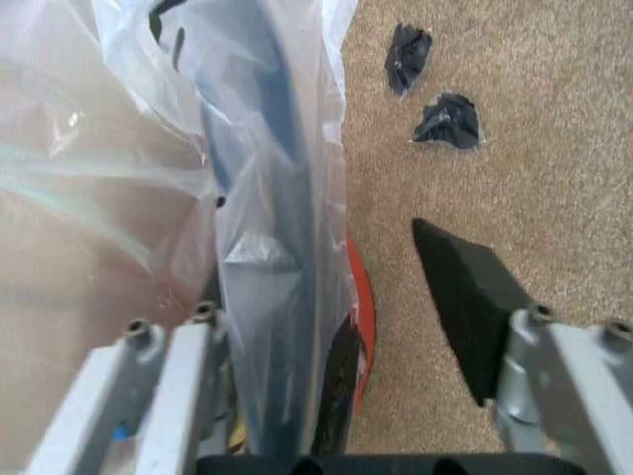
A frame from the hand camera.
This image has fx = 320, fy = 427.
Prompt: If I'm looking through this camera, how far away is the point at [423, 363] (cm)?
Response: It's roughly 29.4 cm from the lens.

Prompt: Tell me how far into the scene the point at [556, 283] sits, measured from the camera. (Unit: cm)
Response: Close to 26.1 cm.

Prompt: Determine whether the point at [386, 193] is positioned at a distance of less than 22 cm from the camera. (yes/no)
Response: No

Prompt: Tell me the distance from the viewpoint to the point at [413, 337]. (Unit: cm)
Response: 30.1 cm.

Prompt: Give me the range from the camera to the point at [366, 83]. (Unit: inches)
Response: I'd say 14.0 in.

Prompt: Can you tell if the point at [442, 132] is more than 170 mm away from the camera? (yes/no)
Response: Yes

